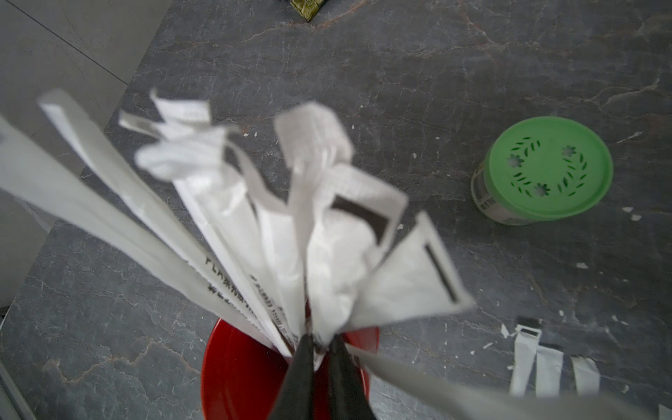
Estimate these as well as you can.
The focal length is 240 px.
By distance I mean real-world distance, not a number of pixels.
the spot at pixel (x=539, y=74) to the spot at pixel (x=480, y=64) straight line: 5.0 cm
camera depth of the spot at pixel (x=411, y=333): 20.7 cm
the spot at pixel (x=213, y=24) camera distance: 35.7 cm
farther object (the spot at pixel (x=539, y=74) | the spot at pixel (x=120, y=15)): The spot at pixel (x=120, y=15)
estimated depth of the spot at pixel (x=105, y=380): 28.8 cm
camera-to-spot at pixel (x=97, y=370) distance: 29.4 cm
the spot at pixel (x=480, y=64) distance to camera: 23.5 cm
